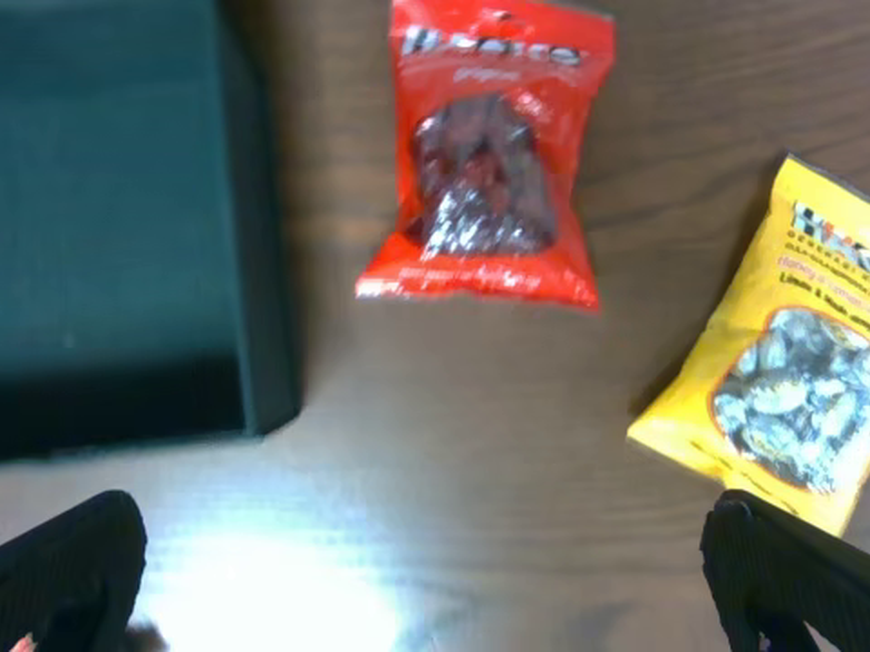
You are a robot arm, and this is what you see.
- lateral move to align with the bag at (856, 283): Right: 8.2 inches.
- approach-axis distance from the fingertips to the bag at (856, 283): 7.5 inches.
